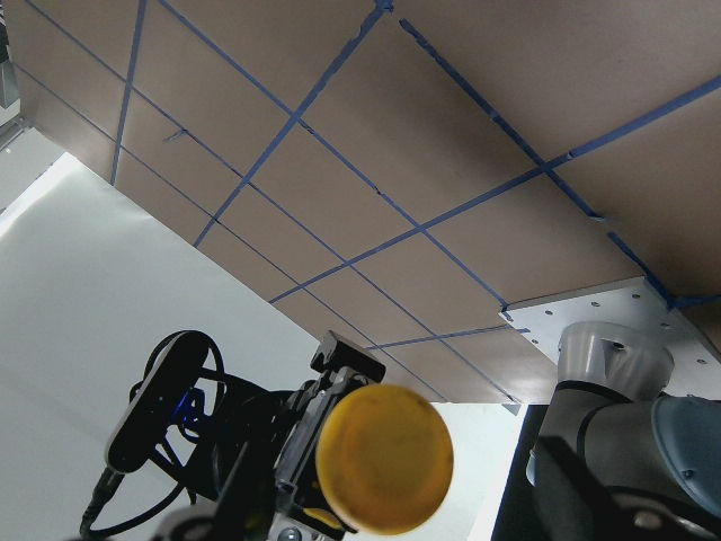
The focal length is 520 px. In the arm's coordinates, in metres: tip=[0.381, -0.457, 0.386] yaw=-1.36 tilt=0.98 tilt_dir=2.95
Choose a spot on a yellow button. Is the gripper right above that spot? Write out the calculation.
Yellow button: pixel (384, 453)
Where the gripper would land: above the image
Gap right in the image ≈ -0.001 m
Gap up in the image ≈ 0.036 m (as if seen from straight overhead; perspective puts the point's pixel below the landing spot)
Image right, in the arm's axes = (cos(yaw), sin(yaw)) = (cos(-1.36), sin(-1.36)) = (0.209, -0.978)
Image up, in the arm's axes = (-sin(yaw), cos(yaw)) = (0.978, 0.209)
Move = gap right * image right + gap up * image up = -0.001 * (0.209, -0.978) + 0.036 * (0.978, 0.209) = (0.035, 0.009) m
Goal = tip + move = (0.381, -0.457) + (0.035, 0.009) = (0.416, -0.448) m
Length of the move = sqrt(0.035^2 + 0.009^2) = 0.036 m
Lined up (within 0.02 m)? 0.036 >= 0.02, so no
